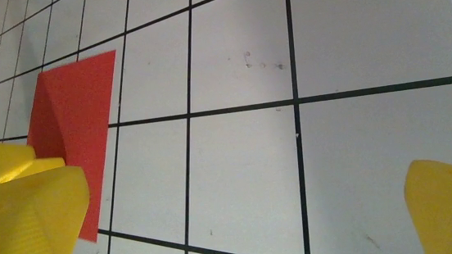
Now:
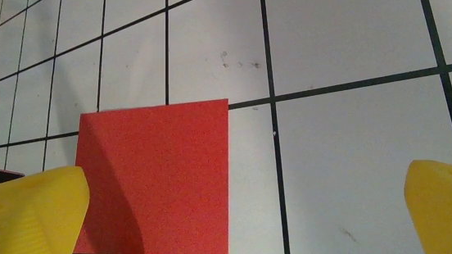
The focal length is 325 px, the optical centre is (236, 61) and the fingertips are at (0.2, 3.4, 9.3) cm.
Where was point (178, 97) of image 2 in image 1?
[199, 96]
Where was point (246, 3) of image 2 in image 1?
[270, 4]
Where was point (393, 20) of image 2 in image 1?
[424, 25]
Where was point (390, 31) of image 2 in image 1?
[420, 36]
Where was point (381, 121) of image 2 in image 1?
[409, 127]
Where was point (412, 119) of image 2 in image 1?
[441, 126]
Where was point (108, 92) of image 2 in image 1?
[129, 88]
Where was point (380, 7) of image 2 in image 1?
[410, 11]
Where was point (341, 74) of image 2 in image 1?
[369, 78]
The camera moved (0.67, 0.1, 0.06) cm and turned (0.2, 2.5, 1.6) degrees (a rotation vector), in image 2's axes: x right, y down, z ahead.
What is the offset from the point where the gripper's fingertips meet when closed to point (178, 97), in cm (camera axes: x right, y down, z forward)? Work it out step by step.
Same point in image 1: (199, 96)
Lens distortion: small
With the camera's turn undone = (199, 96) rotated by (-0.2, -2.5, -1.6) degrees = (186, 99)
Shift in x = 186 − 178 = 8 px, too small to triangulate
Depth by eye ≈ 26.7 cm
Right of the camera = (x − centre x) × depth / focal length = (178 − 236) × 26.7 / 325 = -4.8 cm
Down from the camera = (y − centre y) × depth / focal length = (97 − 61) × 26.7 / 325 = 3.0 cm
From the fingertips = (right, down, depth) − fingertips = (-4.8, 3.0, 26.7) − (0.2, 3.4, 9.3) = (-5.0, -0.4, 17.4) cm
Between the fingers? no
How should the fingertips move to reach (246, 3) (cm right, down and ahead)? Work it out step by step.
Same point in image 1: (270, 4)
Lens distortion: small
With the camera's turn undone = (270, 4) rotated by (-0.2, -2.5, -1.6) degrees = (254, 5)
Shift in x = 254 − 246 = 8 px, too small to triangulate
Depth by eye ≈ 24.7 cm
Right of the camera = (x − centre x) × depth / focal length = (246 − 236) × 24.7 / 325 = 0.8 cm
Down from the camera = (y − centre y) × depth / focal length = (3 − 61) × 24.7 / 325 = -4.4 cm
From the fingertips = (right, down, depth) − fingertips = (0.8, -4.4, 24.7) − (0.2, 3.4, 9.3) = (0.6, -7.8, 15.4) cm
Between the fingers? no
